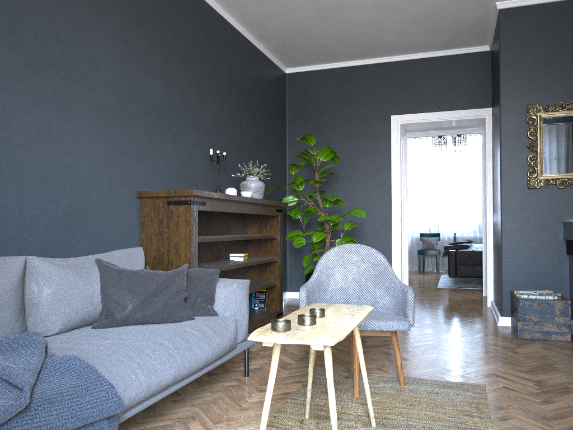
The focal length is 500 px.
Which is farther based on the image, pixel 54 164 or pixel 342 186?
pixel 342 186

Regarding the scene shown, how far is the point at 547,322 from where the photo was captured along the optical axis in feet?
13.0

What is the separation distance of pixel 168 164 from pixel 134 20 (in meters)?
1.04

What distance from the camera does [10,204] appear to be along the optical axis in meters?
2.49

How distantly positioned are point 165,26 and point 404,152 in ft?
13.4

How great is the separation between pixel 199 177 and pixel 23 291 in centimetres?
222

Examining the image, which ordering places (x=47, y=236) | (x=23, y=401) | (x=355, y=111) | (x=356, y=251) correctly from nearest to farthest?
(x=23, y=401) → (x=47, y=236) → (x=356, y=251) → (x=355, y=111)

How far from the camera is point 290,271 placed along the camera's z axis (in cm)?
649

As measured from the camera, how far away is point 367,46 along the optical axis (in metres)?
5.73

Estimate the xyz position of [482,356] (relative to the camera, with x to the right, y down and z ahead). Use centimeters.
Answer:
(138, 94, 348)

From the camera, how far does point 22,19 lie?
2562mm

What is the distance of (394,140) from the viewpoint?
6.03 metres

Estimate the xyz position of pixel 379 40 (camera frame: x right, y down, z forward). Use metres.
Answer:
(1.03, -2.03, 5.54)

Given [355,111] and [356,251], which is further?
[355,111]

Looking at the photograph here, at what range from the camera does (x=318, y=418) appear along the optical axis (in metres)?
2.36

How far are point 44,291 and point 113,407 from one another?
883mm

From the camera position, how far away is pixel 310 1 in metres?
4.58

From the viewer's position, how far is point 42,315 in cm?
226

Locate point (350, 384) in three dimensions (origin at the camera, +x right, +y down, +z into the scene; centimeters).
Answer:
(37, 94, 287)

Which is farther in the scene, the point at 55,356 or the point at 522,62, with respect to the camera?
the point at 522,62

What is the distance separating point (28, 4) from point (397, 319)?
2.58 metres

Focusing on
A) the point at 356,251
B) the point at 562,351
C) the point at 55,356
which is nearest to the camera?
the point at 55,356

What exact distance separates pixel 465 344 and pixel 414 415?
1.67 metres
